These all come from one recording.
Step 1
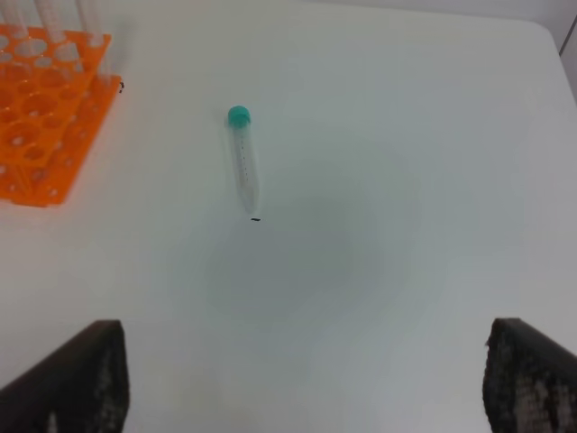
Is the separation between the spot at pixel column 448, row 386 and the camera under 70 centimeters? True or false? true
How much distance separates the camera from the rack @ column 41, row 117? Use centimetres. 45.8
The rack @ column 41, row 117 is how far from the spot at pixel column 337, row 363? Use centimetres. 31.1
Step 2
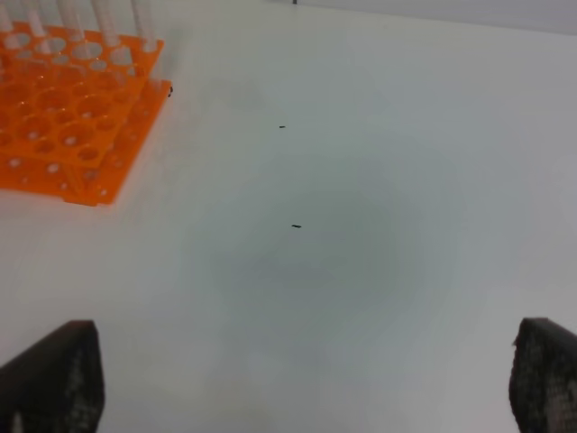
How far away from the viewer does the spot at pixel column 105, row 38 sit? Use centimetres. 50.8
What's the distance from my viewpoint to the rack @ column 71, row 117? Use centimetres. 47.5
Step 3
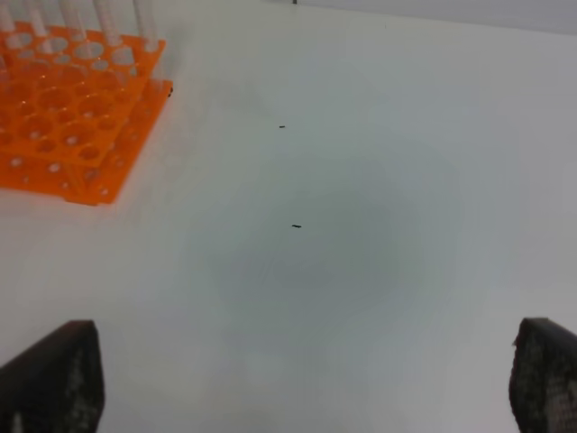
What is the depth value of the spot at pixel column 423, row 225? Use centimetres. 47.8
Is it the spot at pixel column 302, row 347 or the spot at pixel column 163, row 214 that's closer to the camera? spot at pixel column 302, row 347
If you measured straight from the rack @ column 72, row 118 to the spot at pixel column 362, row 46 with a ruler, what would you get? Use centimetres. 34.3
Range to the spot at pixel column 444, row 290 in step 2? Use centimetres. 43.7
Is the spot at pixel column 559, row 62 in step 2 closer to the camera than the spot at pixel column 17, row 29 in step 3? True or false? false
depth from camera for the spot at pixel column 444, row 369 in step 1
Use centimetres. 39.5
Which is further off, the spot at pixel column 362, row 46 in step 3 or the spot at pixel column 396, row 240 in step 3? spot at pixel column 362, row 46 in step 3
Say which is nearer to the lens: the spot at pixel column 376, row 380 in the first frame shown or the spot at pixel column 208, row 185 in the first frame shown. spot at pixel column 376, row 380 in the first frame shown
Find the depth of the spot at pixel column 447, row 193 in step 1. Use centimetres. 50.2
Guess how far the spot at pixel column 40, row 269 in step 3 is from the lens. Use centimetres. 44.2
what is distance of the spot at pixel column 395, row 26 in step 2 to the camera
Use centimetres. 67.8
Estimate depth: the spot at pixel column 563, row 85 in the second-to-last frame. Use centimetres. 60.8
